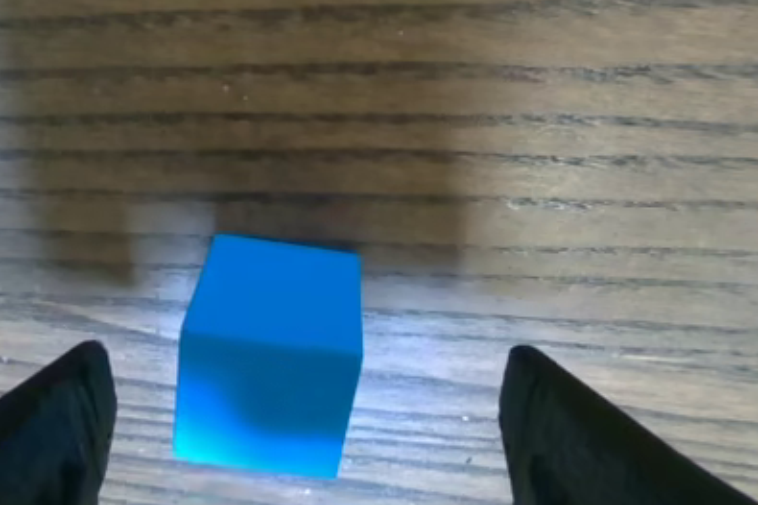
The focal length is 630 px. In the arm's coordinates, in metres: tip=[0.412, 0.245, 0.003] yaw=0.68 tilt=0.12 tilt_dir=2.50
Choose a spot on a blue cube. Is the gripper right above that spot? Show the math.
Blue cube: pixel (269, 354)
Going straight down, the gripper lands at: (309, 376)
Gap right in the picture ≈ -0.005 m
Gap up in the picture ≈ 0.011 m
Picture right, in the arm's axes = (cos(yaw), sin(yaw)) = (cos(0.68), sin(0.68)) = (0.778, 0.629)
Picture up, in the arm's axes = (-sin(yaw), cos(yaw)) = (-0.629, 0.778)
Move = gap right × picture right + gap up × picture up = -0.005 × (0.778, 0.629) + 0.011 × (-0.629, 0.778) = (-0.011, 0.005) m
Target = tip + move = (0.412, 0.245) + (-0.011, 0.005) = (0.401, 0.250) m
Length of the move = √((-0.011)² + 0.005²) = 0.012 m
Lined up (within 0.02 m)? 0.012 < 0.02, so yes
